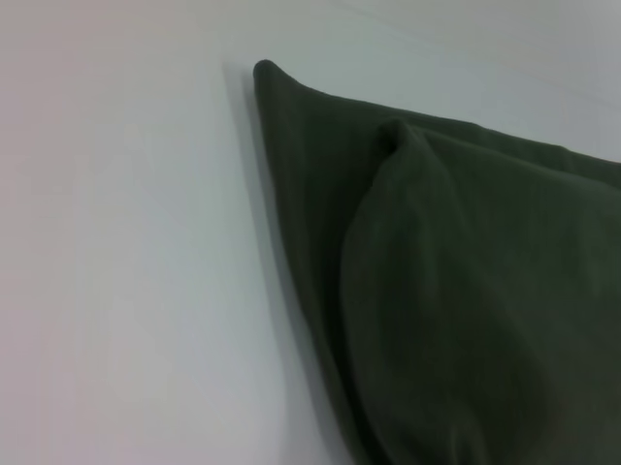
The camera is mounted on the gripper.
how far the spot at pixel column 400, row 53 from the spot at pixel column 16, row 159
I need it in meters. 0.230 m
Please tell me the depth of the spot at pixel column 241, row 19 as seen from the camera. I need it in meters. 0.299 m
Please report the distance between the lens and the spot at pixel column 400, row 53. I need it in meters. 0.353 m
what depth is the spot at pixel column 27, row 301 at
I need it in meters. 0.184 m
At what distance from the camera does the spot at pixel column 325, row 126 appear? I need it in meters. 0.289 m
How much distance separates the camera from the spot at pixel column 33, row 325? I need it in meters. 0.181 m
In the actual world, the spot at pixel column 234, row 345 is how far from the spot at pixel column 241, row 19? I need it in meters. 0.173 m
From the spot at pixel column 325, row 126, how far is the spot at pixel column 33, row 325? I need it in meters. 0.163 m
